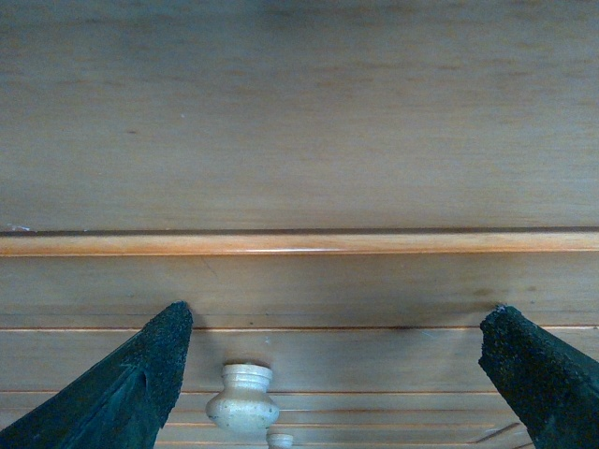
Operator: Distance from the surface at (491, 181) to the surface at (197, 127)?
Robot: Around 5.3 cm, point to point.
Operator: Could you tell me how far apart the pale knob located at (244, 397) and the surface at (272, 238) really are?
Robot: Somewhere around 7.3 cm.
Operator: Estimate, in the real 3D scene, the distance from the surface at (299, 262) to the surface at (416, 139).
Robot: 3.7 cm
